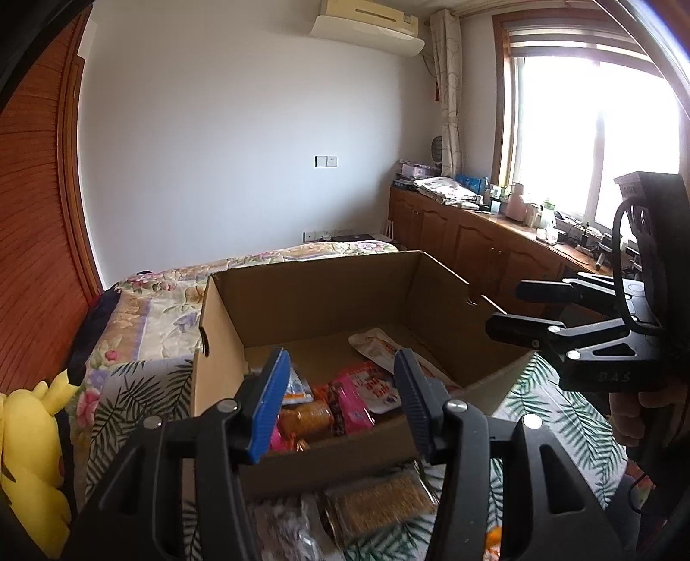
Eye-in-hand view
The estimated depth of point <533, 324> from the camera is 0.12 metres.
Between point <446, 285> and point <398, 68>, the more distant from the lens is point <398, 68>.
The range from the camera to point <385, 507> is 0.17 metres.
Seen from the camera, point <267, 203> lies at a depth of 1.83 metres.
